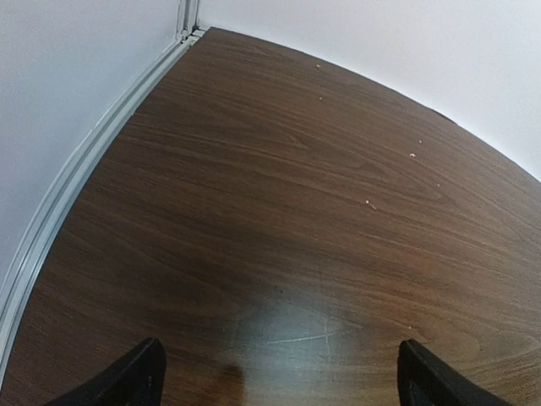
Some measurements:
Query: Please tell me the depth of the spot at pixel column 194, row 26 as seen from the camera. Measure in centimetres. Roughly is fine. Return JSON.
Result: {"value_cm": 44}
Query: When you look at this picture and think about how far things are from the camera, which would you say is nearer, the spot at pixel column 206, row 155 or the spot at pixel column 389, row 69? Return JSON.
Result: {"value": "spot at pixel column 206, row 155"}
Query: I'm trying to figure out if the spot at pixel column 366, row 60 or the spot at pixel column 86, row 353 is closer to the camera. Which? Return JSON.
Result: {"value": "spot at pixel column 86, row 353"}
Query: How far is the spot at pixel column 345, row 213 from where the picture was taken in centimetres? Roughly is fine. Return JSON.
Result: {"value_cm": 28}
Query: Would the spot at pixel column 278, row 208 be more than 15 cm from the camera in this shot? Return JSON.
Result: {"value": true}
